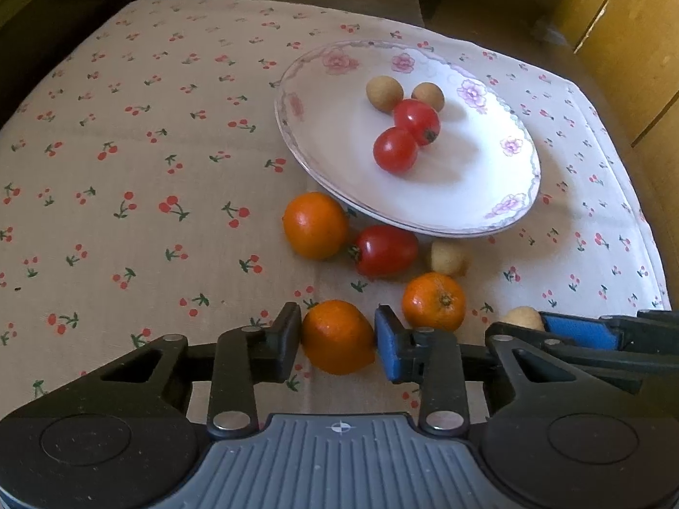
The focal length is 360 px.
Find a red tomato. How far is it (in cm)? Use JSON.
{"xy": [384, 251], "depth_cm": 17.8}
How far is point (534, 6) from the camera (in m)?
1.06
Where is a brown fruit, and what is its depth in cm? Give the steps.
Pixel: (447, 259)
Endpoints: (430, 256), (466, 260)
Size in pixels = √((466 - 430)² + (260 - 256)²) = 36 px
Physical size ≈ 2.0 cm
Depth = focal length × physical size / size in pixels = 360 × 2.0 / 36 = 20.0 cm
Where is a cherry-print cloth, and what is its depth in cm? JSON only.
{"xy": [99, 174], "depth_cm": 18.7}
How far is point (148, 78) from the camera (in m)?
0.24
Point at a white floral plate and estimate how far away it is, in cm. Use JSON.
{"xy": [486, 198], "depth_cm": 22.6}
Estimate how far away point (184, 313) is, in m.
0.16
